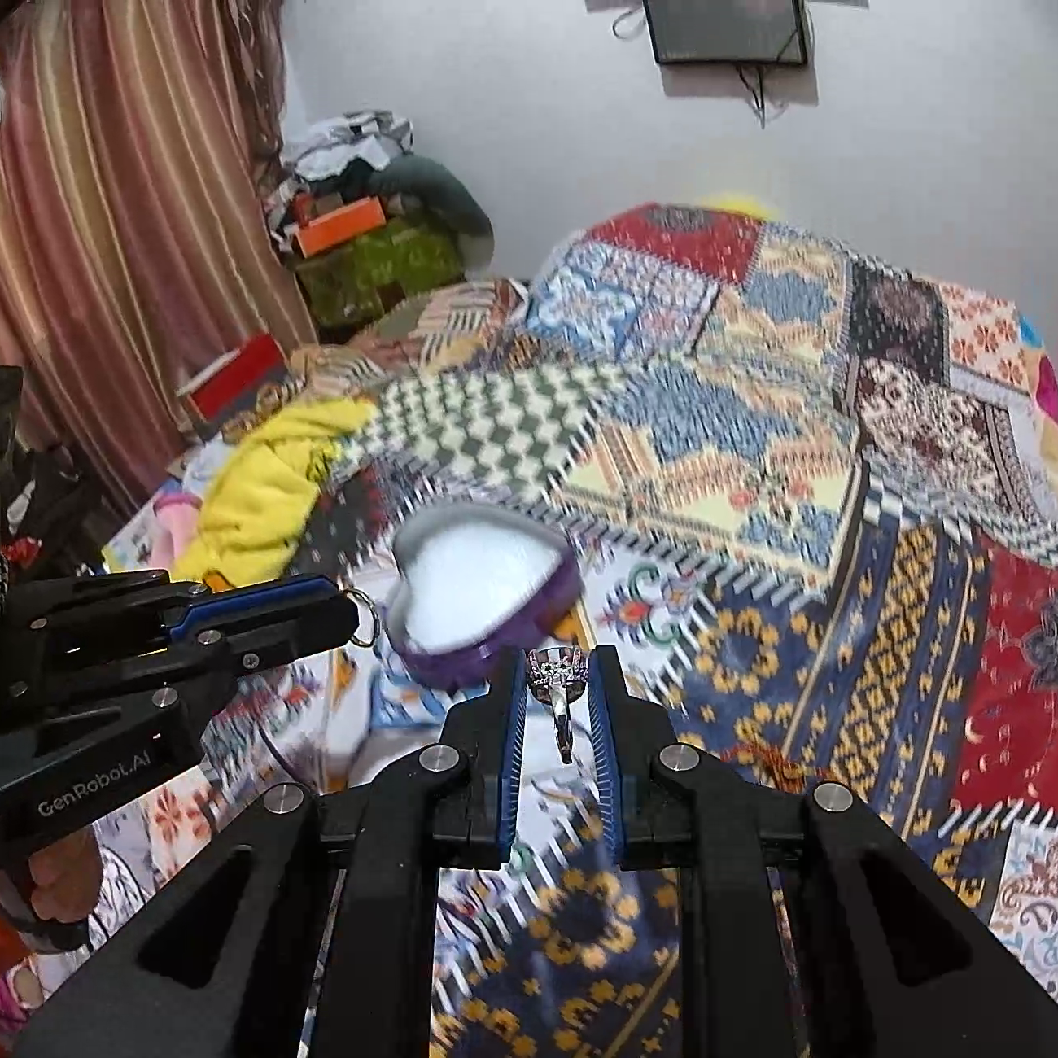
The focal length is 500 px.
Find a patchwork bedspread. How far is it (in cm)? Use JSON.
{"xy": [797, 453], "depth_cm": 27.7}
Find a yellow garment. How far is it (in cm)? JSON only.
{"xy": [259, 501], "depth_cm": 48.0}
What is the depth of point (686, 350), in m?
0.54
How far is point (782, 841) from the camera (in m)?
0.06
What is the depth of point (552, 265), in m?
0.63
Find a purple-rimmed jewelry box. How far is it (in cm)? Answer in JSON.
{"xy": [457, 666], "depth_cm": 22.4}
